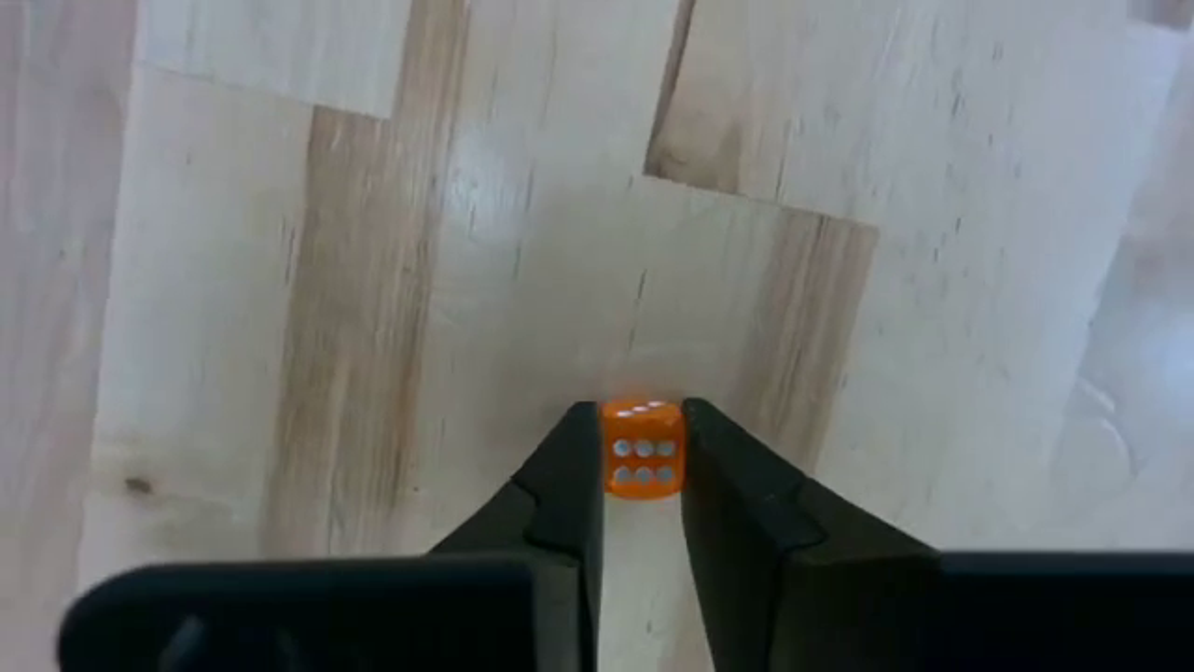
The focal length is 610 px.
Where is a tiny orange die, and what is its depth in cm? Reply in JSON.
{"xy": [644, 448], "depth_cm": 10.1}
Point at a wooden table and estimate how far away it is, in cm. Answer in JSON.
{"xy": [375, 224], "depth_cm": 10.4}
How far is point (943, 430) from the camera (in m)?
0.113
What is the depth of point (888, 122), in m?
0.105
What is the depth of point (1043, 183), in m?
0.107
